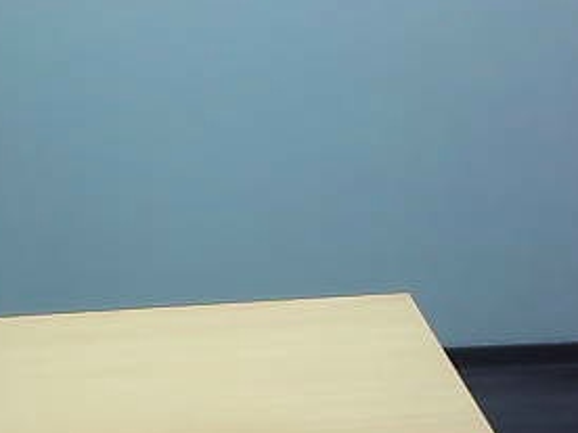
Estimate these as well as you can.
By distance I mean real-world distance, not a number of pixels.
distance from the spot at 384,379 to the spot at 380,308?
11 cm
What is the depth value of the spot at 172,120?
184 cm
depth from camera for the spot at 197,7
177 cm
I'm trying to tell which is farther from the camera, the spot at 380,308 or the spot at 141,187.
the spot at 141,187
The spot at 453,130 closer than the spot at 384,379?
no
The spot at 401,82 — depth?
193 cm
